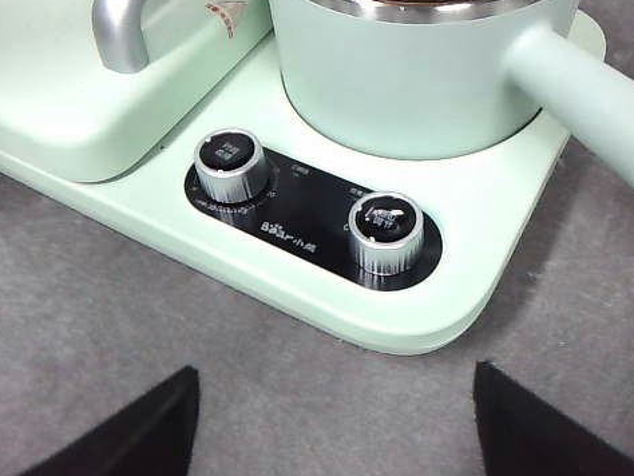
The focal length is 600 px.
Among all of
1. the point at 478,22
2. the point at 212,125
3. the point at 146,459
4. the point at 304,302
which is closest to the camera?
the point at 146,459

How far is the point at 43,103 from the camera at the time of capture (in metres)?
0.302

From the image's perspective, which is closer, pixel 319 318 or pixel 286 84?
pixel 319 318

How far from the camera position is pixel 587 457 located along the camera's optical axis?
82 millimetres

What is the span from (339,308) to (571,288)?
0.138 metres

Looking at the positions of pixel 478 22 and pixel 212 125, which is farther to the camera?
pixel 212 125

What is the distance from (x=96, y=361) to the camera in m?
0.314

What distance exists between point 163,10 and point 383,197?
16.5cm

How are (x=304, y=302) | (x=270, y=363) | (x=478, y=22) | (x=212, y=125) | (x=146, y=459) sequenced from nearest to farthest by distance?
(x=146, y=459) → (x=478, y=22) → (x=304, y=302) → (x=270, y=363) → (x=212, y=125)

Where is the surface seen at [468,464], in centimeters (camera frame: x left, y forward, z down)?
(-6.8, 26.8, 10.1)

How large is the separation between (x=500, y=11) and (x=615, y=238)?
159 mm

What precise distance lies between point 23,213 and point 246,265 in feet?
0.600

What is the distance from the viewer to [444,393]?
0.288m

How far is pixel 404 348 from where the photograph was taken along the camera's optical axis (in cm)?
25.8

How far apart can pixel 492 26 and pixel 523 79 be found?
0.095 ft

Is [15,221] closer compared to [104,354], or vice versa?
[104,354]

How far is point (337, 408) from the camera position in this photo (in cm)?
28.8

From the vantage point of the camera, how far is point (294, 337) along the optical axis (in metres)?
0.312

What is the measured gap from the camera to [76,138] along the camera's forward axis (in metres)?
0.291

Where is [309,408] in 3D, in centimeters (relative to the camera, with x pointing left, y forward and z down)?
(0.3, 28.9, 8.2)

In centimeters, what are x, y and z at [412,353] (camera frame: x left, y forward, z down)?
(-4.2, 26.3, 5.1)

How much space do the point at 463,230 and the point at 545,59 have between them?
0.081 meters

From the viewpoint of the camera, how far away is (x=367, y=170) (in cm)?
30.4
